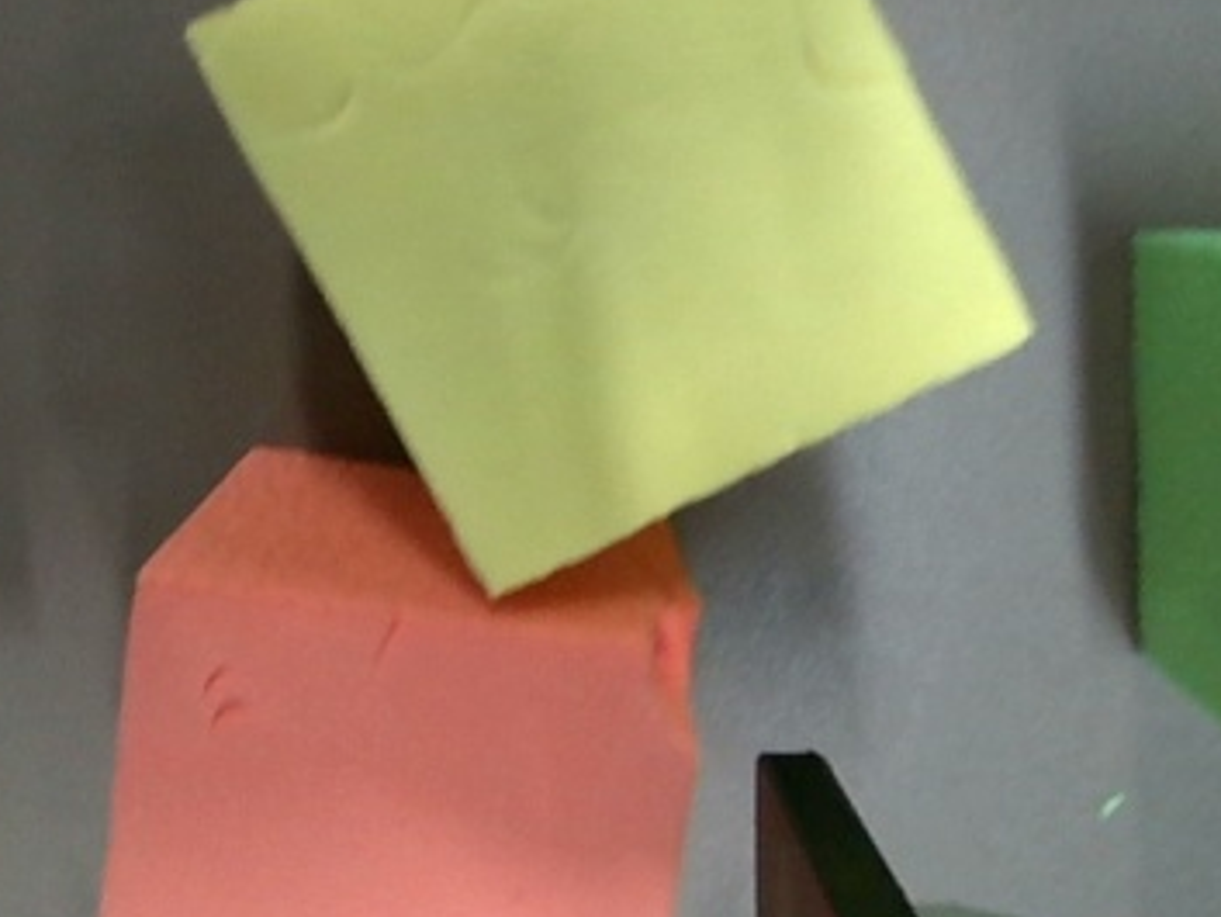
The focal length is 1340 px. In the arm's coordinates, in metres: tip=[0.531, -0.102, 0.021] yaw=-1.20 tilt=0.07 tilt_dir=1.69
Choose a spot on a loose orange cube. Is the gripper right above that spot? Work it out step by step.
Loose orange cube: pixel (389, 828)
Where the gripper would land: (365, 783)
Offset right in the image ≈ 0.008 m
Offset up in the image ≈ 0.011 m (as if seen from straight overhead; perspective puts the point's pixel below the landing spot)
Image right, in the arm's axes = (cos(yaw), sin(yaw)) = (cos(-1.20), sin(-1.20)) = (0.362, -0.932)
Image up, in the arm's axes = (-sin(yaw), cos(yaw)) = (0.932, 0.362)
Move = offset right * image right + offset up * image up = 0.008 * (0.362, -0.932) + 0.011 * (0.932, 0.362) = (0.013, -0.003) m
New position = tip + move = (0.531, -0.102) + (0.013, -0.003) = (0.544, -0.105) m
Length of the move = sqrt(0.013^2 + (-0.003)^2) = 0.013 m
Lined up (within 0.02 m)? 0.013 < 0.02, so yes
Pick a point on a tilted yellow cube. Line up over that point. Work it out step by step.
Tilted yellow cube: pixel (607, 167)
Where the gripper would land: (365, 783)
Offset right in the image ≈ 0.028 m
Offset up in the image ≈ 0.075 m
Image right, in the arm's axes = (cos(yaw), sin(yaw)) = (cos(-1.20), sin(-1.20)) = (0.362, -0.932)
Image up, in the arm's axes = (-sin(yaw), cos(yaw)) = (0.932, 0.362)
Move = offset right * image right + offset up * image up = 0.028 * (0.362, -0.932) + 0.075 * (0.932, 0.362) = (0.080, 0.001) m
New position = tip + move = (0.531, -0.102) + (0.080, 0.001) = (0.611, -0.101) m
Length of the move = sqrt(0.080^2 + 0.001^2) = 0.080 m
Lined up to begin with (within 0.02 m)? 0.080 >= 0.02, so no
